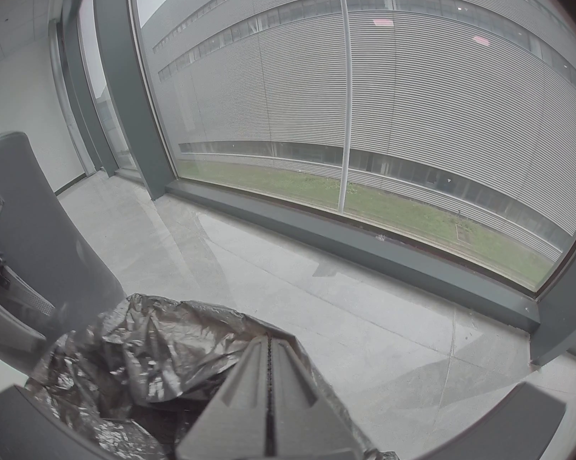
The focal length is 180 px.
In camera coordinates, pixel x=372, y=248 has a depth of 15.1 inches.
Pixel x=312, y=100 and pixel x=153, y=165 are 28.3 inches apart.
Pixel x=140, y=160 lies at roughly 24.4 inches from the camera.
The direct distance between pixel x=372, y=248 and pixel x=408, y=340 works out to 7.6 inches.
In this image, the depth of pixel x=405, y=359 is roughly 9.3 inches.
